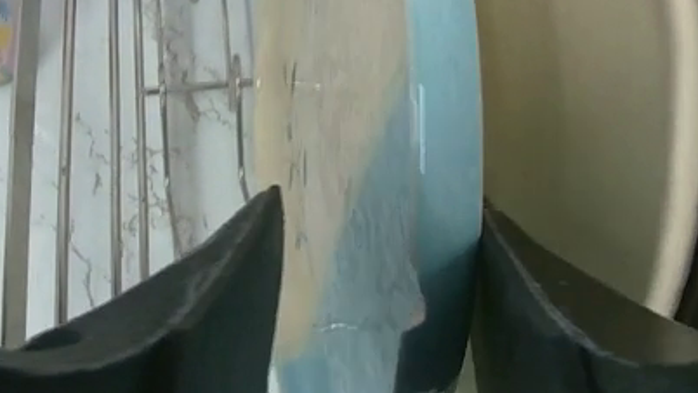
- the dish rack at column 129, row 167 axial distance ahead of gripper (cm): 10
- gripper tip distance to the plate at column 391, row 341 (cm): 3
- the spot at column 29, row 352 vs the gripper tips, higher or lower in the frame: lower
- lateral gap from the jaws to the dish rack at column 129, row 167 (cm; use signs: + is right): -11
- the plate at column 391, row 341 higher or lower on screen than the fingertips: lower
